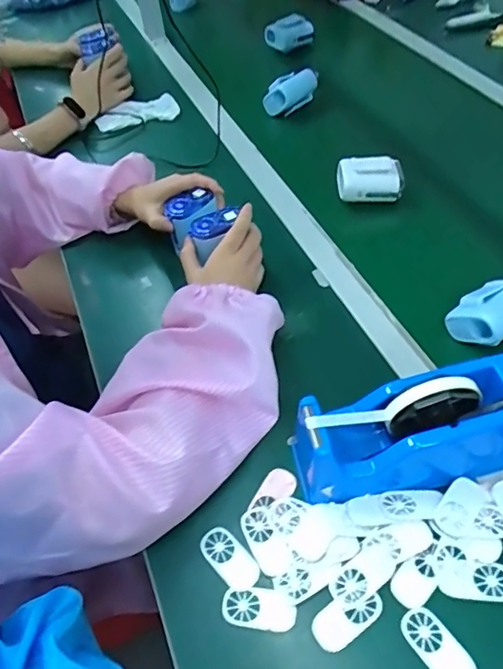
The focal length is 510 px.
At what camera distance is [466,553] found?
427mm

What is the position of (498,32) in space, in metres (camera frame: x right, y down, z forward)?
(0.498, -0.610, 1.025)

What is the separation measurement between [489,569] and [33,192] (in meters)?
0.71

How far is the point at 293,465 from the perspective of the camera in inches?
19.67

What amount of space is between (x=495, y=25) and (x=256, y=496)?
1.08 metres

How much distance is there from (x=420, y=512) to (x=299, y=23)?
3.158 feet

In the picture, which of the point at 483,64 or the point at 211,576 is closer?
the point at 211,576

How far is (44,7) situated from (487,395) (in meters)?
1.42

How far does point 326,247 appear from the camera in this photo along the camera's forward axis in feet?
2.27

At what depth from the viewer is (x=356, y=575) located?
42.4 cm

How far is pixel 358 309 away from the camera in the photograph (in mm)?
609

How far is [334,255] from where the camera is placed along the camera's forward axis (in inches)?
26.69

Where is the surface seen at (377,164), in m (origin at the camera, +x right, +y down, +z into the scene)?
(0.173, -0.233, 0.698)

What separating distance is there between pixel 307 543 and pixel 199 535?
0.10m

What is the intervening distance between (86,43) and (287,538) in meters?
0.93

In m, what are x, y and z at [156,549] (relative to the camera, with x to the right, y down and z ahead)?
(-0.084, 0.190, 0.458)

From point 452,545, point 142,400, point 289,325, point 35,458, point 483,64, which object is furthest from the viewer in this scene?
point 483,64

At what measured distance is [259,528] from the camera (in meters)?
0.46

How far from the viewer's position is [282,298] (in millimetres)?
614

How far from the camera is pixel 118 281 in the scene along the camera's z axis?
69.6cm

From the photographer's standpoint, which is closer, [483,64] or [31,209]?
[31,209]

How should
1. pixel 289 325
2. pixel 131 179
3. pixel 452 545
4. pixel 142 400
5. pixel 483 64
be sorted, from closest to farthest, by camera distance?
pixel 452 545 < pixel 142 400 < pixel 289 325 < pixel 131 179 < pixel 483 64

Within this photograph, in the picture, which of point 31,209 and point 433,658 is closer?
point 433,658
